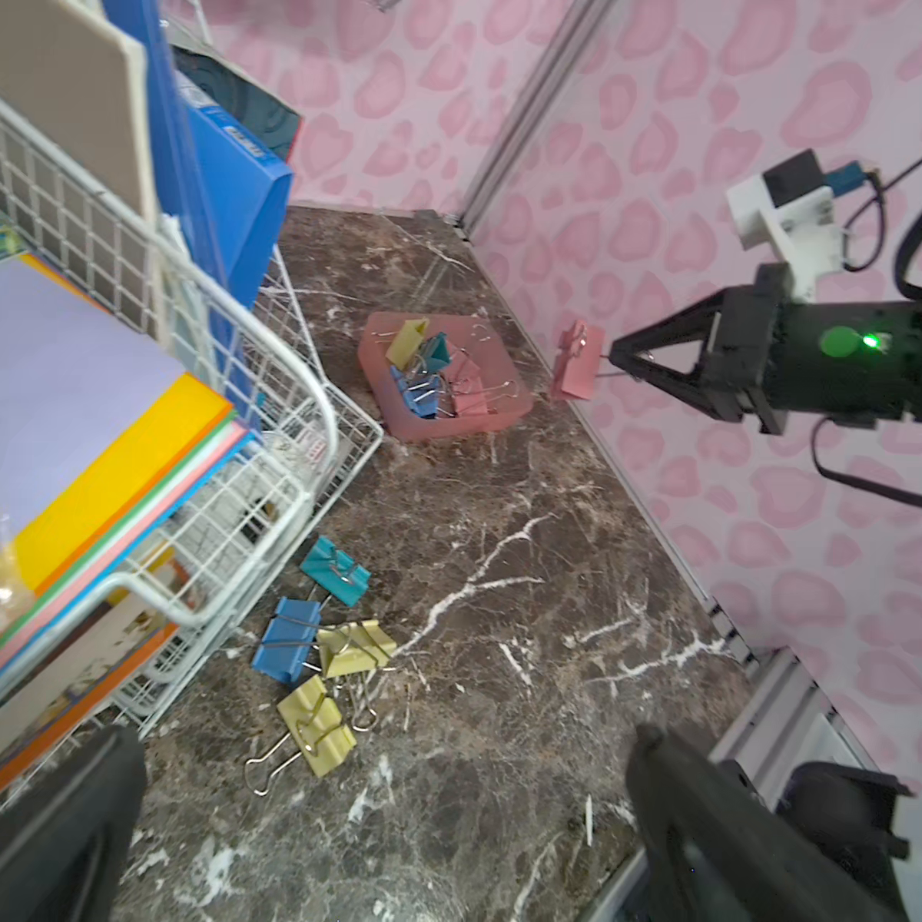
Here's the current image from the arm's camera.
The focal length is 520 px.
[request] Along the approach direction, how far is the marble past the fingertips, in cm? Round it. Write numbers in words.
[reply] Thirty-one centimetres
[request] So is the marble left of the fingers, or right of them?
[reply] Right
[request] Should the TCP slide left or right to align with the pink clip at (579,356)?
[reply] Right
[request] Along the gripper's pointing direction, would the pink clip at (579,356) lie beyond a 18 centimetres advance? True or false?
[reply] True
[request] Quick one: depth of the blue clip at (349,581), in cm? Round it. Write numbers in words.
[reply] Thirty-six centimetres
